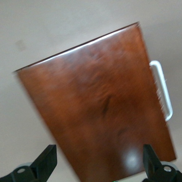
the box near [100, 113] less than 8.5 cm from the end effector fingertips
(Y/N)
N

